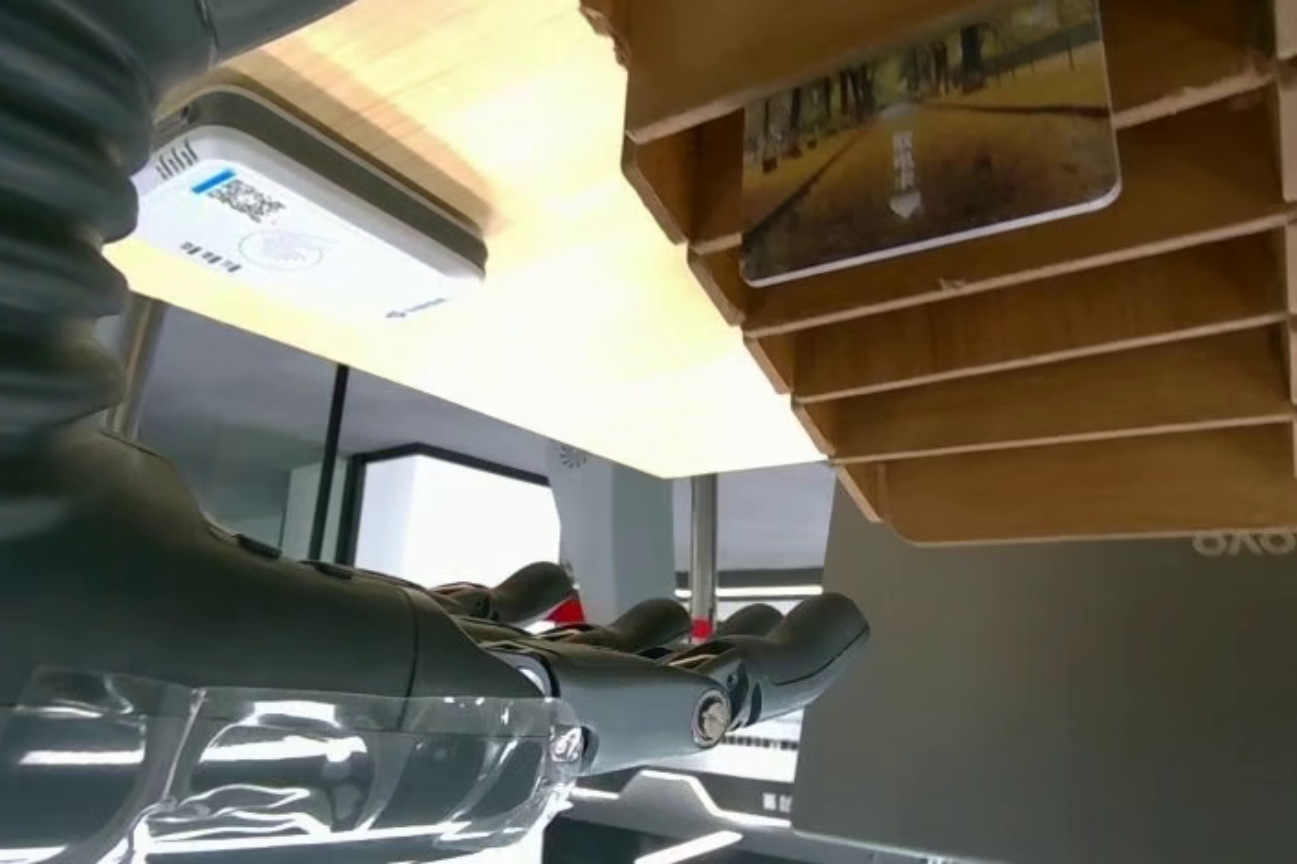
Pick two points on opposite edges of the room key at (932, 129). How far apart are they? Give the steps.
Actual span ~ 5.6 cm
Edges: (742, 174), (1108, 89)
Apparent span = sqrt((1108 - 742)**2 + (174 - 89)**2) = 376 px
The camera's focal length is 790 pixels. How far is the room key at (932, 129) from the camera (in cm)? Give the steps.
Distance from the camera = focal length * actual span / apparent span = 790 * 5.6 / 376 = 11.8 cm
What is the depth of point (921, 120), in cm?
12.2
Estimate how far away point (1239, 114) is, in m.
0.141
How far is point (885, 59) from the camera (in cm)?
12.9
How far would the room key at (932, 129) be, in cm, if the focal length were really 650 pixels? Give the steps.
Distance from the camera = focal length * actual span / apparent span = 650 * 5.6 / 376 = 9.7 cm
